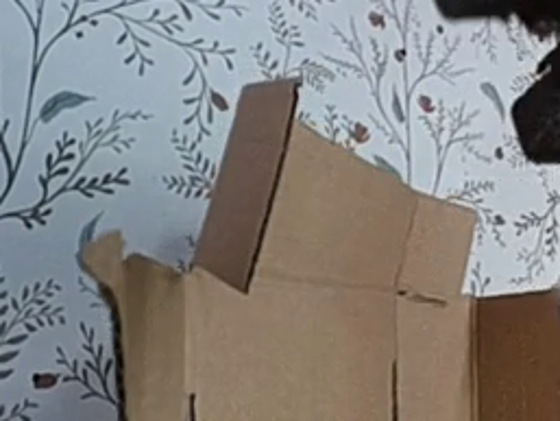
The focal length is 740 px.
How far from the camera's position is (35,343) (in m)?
0.28

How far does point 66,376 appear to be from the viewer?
0.922ft

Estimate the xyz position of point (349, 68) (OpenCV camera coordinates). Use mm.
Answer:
(40, -77, 405)

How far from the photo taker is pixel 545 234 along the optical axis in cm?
43.3

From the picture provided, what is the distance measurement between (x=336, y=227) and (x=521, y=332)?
0.13m

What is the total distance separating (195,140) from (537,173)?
226 mm

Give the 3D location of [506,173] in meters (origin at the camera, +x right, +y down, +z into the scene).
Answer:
(0.137, -0.021, 0.434)

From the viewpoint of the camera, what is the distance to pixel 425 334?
34.0cm

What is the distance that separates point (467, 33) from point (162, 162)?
23.7cm

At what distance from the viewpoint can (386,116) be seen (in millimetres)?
405

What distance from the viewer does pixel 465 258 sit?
1.221 ft

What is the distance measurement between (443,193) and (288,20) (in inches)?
4.97

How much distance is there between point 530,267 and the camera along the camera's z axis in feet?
1.37

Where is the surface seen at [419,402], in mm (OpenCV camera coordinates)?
(65, 86, 328)

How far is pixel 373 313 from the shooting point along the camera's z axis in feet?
0.98

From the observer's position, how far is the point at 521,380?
0.34 meters

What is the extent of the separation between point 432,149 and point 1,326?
25.1 cm

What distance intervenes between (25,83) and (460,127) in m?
0.25
